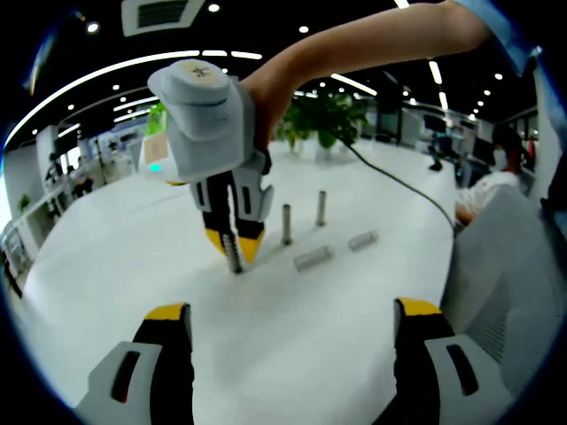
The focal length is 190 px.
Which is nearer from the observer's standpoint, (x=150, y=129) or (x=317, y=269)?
(x=150, y=129)

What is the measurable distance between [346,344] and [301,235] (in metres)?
0.178

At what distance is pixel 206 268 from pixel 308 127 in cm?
59.0

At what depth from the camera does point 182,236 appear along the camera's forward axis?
0.917 feet

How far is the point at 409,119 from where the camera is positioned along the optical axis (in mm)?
3748

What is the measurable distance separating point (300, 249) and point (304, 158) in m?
0.582

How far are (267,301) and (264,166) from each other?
13.4 cm

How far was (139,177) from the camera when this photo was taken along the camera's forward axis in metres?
0.665

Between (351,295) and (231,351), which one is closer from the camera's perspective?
(231,351)

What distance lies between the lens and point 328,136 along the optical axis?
0.622 m

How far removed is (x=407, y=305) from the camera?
84 mm

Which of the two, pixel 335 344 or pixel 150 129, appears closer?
pixel 150 129

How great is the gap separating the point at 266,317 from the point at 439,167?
44.42 inches

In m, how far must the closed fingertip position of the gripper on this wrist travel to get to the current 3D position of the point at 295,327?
0.059

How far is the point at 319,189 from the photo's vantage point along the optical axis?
1.476ft

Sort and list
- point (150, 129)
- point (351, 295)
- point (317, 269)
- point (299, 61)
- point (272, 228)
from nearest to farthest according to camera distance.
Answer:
1. point (150, 129)
2. point (299, 61)
3. point (351, 295)
4. point (317, 269)
5. point (272, 228)

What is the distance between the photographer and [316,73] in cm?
13.6

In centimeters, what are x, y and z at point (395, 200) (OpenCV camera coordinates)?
(25.7, -4.0, 40.2)

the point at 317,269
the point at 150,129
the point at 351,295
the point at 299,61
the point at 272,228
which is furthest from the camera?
the point at 272,228

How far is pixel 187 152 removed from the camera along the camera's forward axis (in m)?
0.082

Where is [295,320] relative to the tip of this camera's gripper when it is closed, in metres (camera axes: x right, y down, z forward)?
(0.003, 0.041, 0.045)

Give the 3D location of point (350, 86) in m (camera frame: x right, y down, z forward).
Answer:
(1.818, -3.883, 4.392)

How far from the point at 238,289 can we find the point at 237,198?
0.336 feet

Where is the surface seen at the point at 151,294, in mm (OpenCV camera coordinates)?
(-168, 95, 171)

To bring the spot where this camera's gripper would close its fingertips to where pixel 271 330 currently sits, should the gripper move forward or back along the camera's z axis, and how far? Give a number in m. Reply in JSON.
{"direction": "forward", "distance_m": 0.035}

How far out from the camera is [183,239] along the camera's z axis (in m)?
0.273

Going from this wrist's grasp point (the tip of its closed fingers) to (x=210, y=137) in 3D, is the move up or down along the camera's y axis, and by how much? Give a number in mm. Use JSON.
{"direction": "up", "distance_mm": 101}
